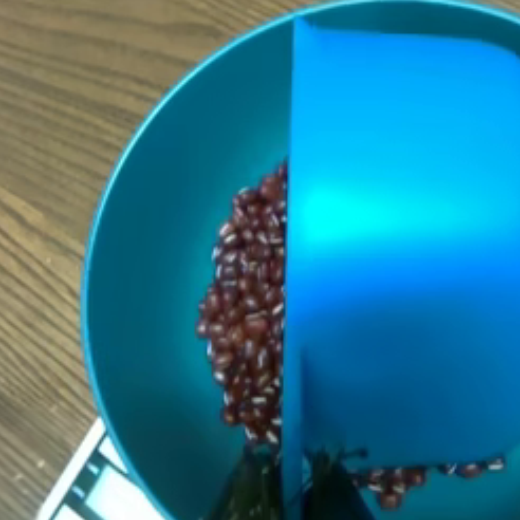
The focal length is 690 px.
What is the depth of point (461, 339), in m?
0.100
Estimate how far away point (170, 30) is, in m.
0.329
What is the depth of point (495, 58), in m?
0.115
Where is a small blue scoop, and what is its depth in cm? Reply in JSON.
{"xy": [436, 233], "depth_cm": 9.7}
